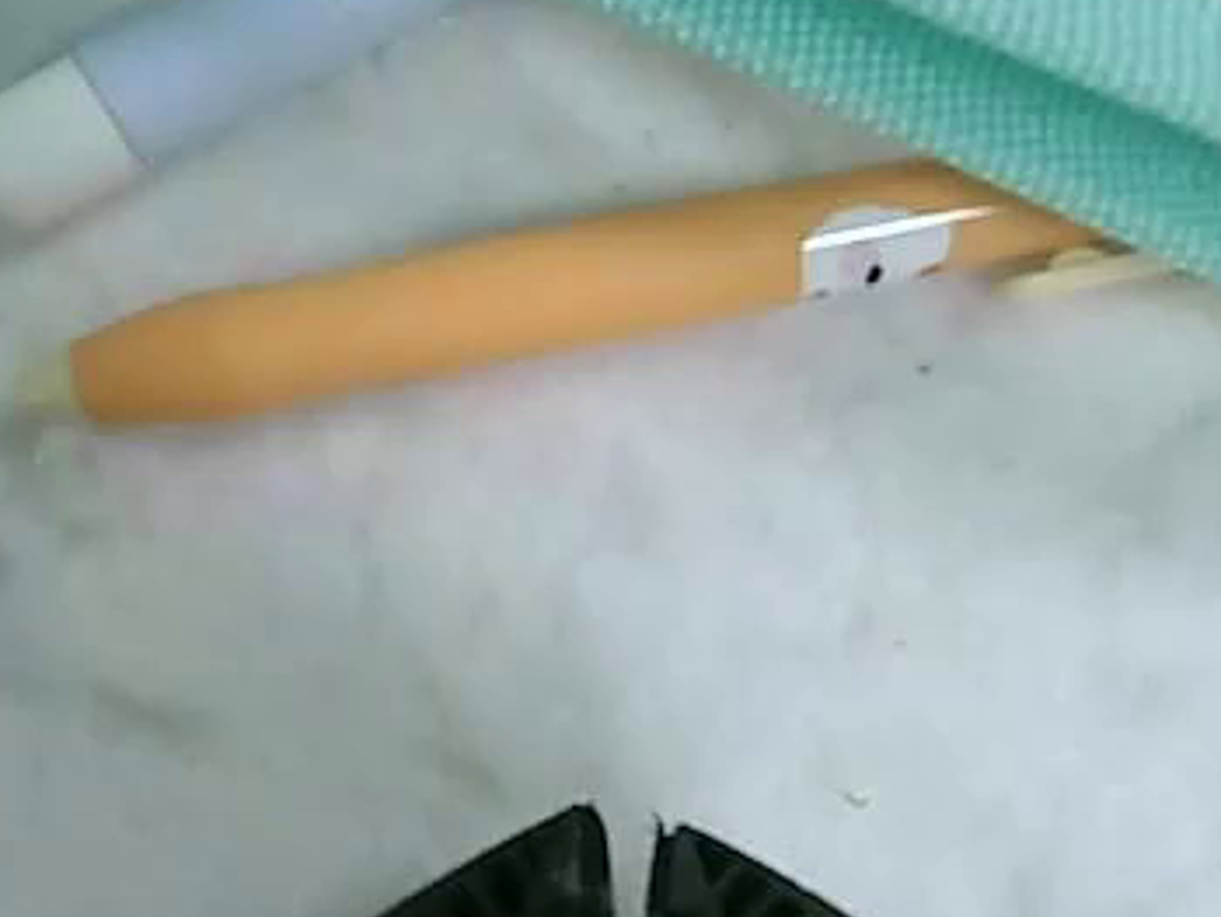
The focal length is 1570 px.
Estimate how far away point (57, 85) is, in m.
0.137
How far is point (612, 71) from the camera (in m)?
0.151
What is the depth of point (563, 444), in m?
0.146
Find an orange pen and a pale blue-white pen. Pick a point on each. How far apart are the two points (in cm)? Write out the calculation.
Orange pen: at (514, 294), depth ≈ 13.5 cm
Pale blue-white pen: at (200, 64), depth ≈ 13.8 cm
Difference across the image ≈ 3.5 cm
Depth difference = 13.8 - 13.5 = 0.3 cm
Total distance = √(difference across the image² + depth difference²) = √(3.5² + 0.3²) = 3.5 cm
